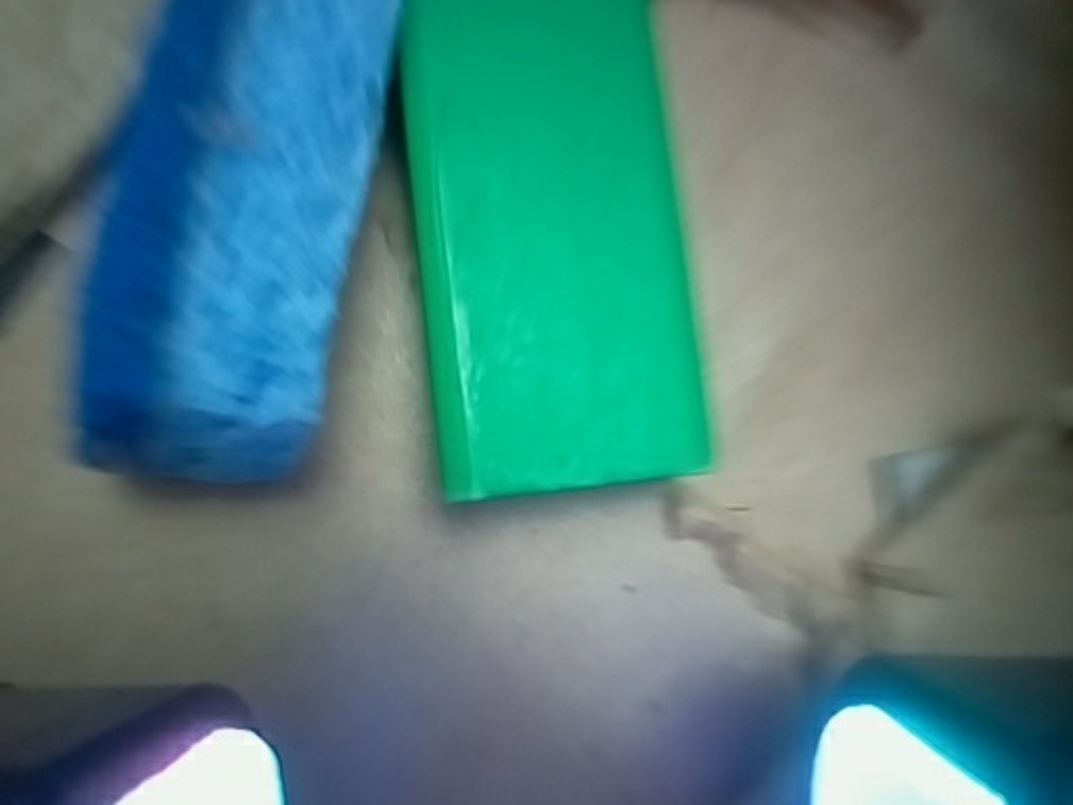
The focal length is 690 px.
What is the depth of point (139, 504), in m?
0.076
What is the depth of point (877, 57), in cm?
9.4
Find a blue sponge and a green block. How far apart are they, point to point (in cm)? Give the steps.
Blue sponge: at (231, 228), depth ≈ 5.5 cm
Green block: at (546, 237), depth ≈ 7.2 cm
Difference in the image plane ≈ 2.7 cm
Depth difference = 7.2 - 5.5 = 1.7 cm
Total distance = sqrt(difference in the image plane^2 + depth difference^2) = sqrt(2.7^2 + 1.7^2) = 3.2 cm
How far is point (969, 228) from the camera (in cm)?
9.4
